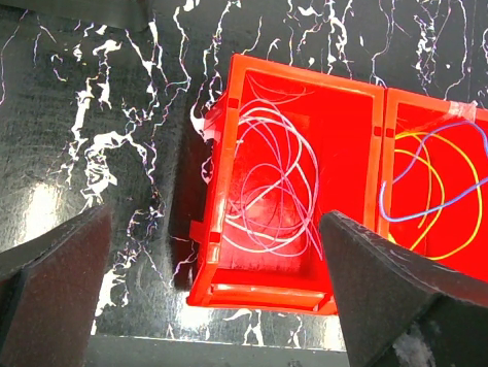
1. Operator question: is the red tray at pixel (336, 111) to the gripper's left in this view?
no
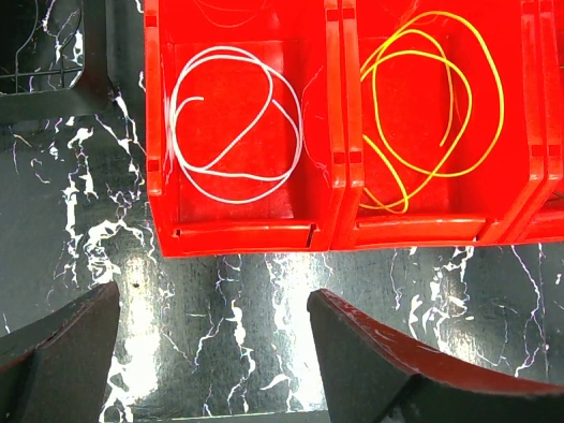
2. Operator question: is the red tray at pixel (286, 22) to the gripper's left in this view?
no
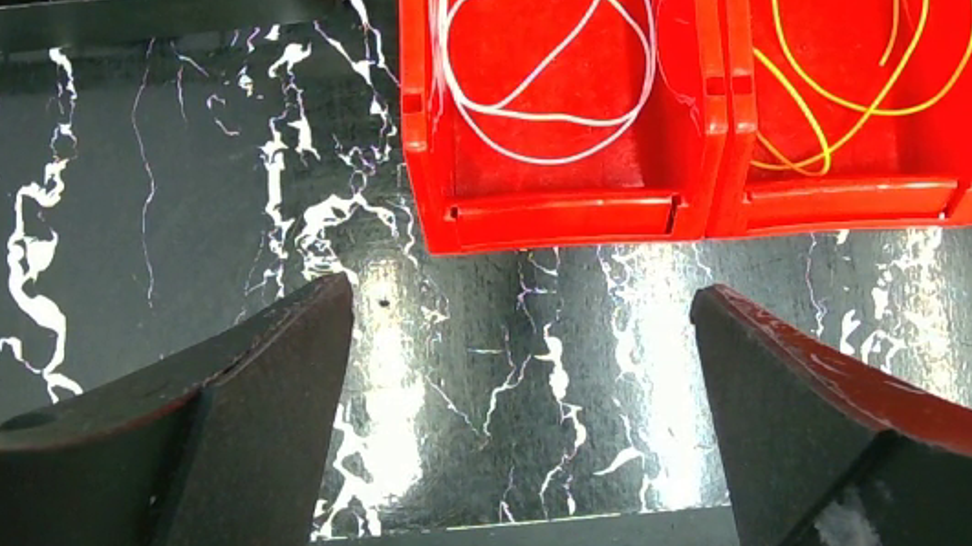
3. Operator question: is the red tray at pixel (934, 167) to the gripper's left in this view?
no
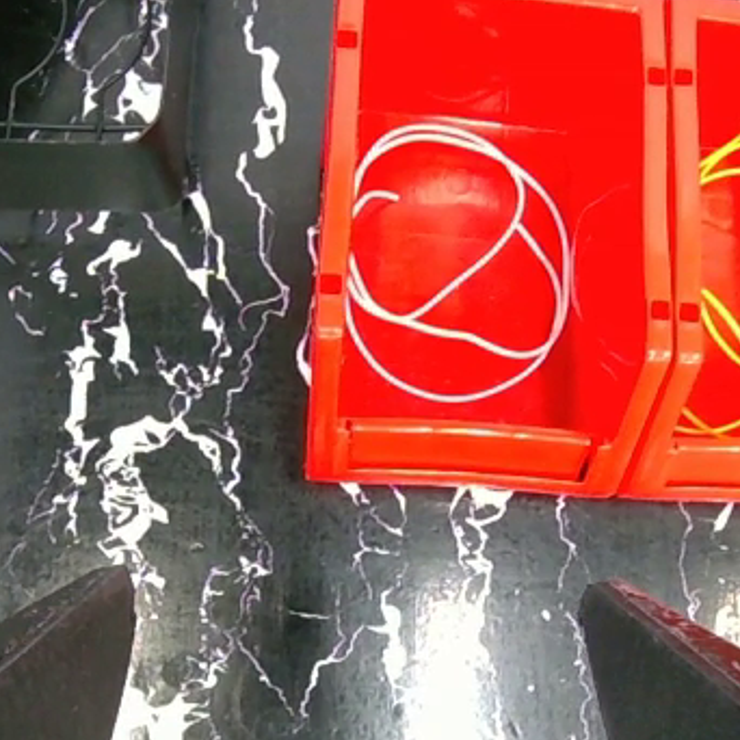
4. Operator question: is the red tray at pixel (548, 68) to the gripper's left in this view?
no
